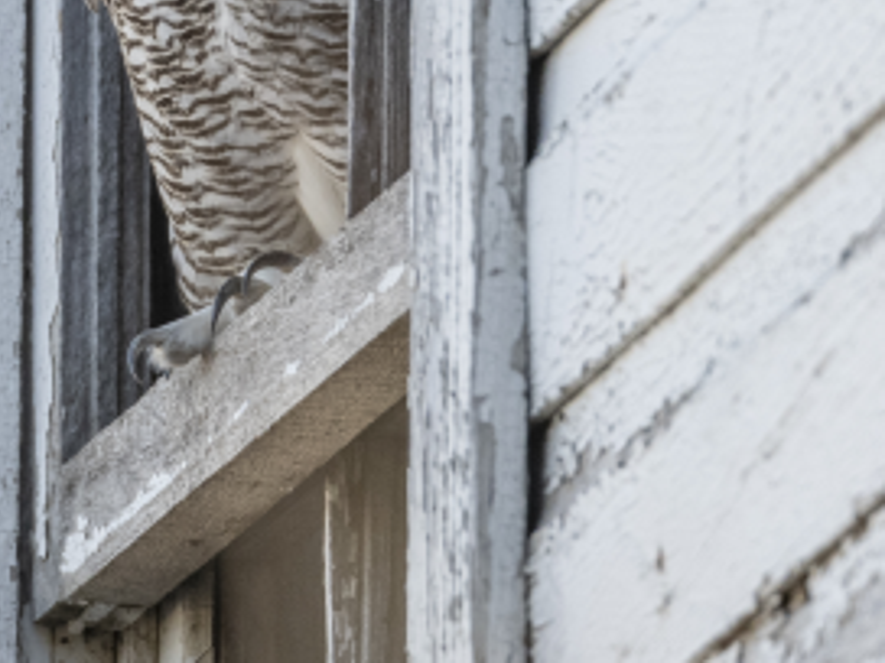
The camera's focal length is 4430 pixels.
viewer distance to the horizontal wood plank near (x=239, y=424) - 1.77 m
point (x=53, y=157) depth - 1.94 m
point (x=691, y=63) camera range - 1.57 m
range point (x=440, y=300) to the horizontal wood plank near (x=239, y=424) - 0.18 m
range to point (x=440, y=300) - 1.61 m
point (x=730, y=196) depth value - 1.55 m
